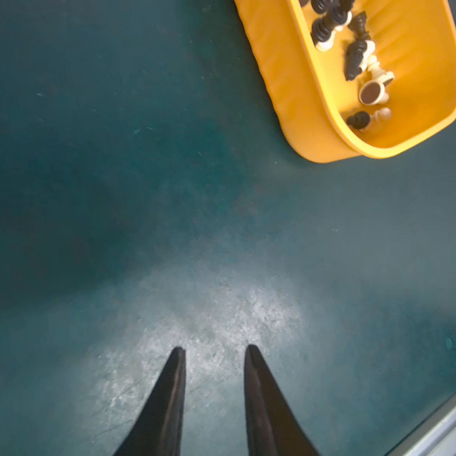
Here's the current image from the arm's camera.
pre-approach TCP alignment for the shallow yellow plastic tub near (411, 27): Right 179 millimeters and up 131 millimeters
the shallow yellow plastic tub forward offset from the jaw tips along the approach axis: 218 millimeters
